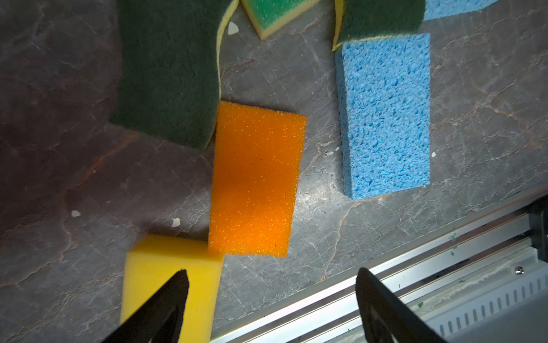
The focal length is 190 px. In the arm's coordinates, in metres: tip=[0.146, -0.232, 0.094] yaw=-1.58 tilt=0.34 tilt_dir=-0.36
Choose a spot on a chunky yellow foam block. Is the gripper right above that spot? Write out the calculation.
Chunky yellow foam block: at (165, 258)
Going straight down, the gripper lands at: (260, 223)
Error right in the image ≈ -0.072 m
Error up in the image ≈ -0.019 m
Image right, in the arm's axes = (cos(yaw), sin(yaw)) = (cos(-1.58), sin(-1.58)) = (-0.009, -1.000)
Image up, in the arm's axes = (-sin(yaw), cos(yaw)) = (1.000, -0.009)
Move = error right × image right + error up × image up = -0.072 × (-0.009, -1.000) + (-0.019) × (1.000, -0.009) = (-0.018, 0.072) m
Target = tip + move = (0.146, -0.232) + (-0.018, 0.072) = (0.128, -0.160) m
Length of the move = √((-0.018)² + 0.072²) = 0.074 m
Lined up (within 0.02 m)? 0.074 ≥ 0.02, so no
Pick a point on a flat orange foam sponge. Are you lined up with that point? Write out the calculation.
Flat orange foam sponge: at (255, 178)
Going straight down, the gripper lands at: (260, 223)
Error right in the image ≈ -0.004 m
Error up in the image ≈ 0.035 m
Image right, in the arm's axes = (cos(yaw), sin(yaw)) = (cos(-1.58), sin(-1.58)) = (-0.009, -1.000)
Image up, in the arm's axes = (-sin(yaw), cos(yaw)) = (1.000, -0.009)
Move = error right × image right + error up × image up = -0.004 × (-0.009, -1.000) + 0.035 × (1.000, -0.009) = (0.035, 0.004) m
Target = tip + move = (0.146, -0.232) + (0.035, 0.004) = (0.181, -0.228) m
Length of the move = √(0.035² + 0.004²) = 0.035 m
Lined up (within 0.02 m)? 0.035 ≥ 0.02, so no
